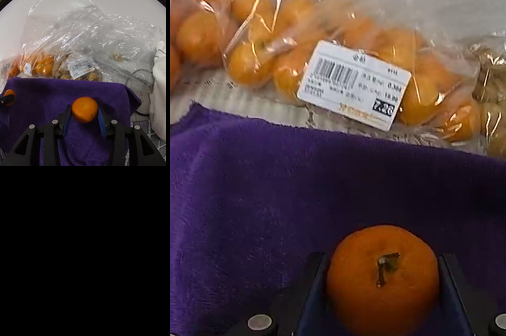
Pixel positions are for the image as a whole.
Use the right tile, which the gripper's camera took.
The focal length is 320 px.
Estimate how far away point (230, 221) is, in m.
0.11
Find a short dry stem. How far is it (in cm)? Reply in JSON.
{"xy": [387, 263], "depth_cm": 10.1}
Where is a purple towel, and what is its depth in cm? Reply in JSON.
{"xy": [294, 194], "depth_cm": 12.7}
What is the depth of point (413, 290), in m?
0.10
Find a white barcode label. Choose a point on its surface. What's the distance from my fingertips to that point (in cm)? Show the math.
Where the fingertips would meet: pixel (381, 263), depth ~ 13.1 cm
White barcode label: pixel (355, 84), depth ~ 17.1 cm
Forward = object depth - fingertip depth = 17.1 - 13.1 = 4.0 cm
Right of the fingertips ~ -1.5 cm
Down from the fingertips ~ -8.7 cm
Total distance = sqrt(forward**2 + right**2 + down**2) = sqrt(4.0**2 + (-1.5)**2 + (-8.7)**2) = 9.7 cm
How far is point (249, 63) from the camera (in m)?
0.17
